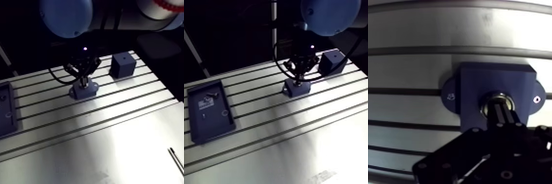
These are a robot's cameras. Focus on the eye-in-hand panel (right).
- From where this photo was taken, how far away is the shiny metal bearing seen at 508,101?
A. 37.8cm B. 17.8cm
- B.
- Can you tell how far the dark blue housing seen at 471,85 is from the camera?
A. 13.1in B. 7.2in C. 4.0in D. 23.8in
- B.
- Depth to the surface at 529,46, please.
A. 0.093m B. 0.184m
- B.
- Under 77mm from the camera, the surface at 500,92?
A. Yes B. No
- B.
